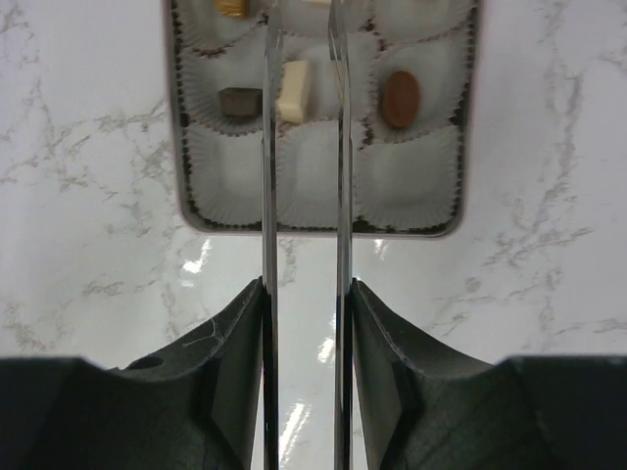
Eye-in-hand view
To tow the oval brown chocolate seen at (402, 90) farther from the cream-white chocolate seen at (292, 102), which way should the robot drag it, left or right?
right

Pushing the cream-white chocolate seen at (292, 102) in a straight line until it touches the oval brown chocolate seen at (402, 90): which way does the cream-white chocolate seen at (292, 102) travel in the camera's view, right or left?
right

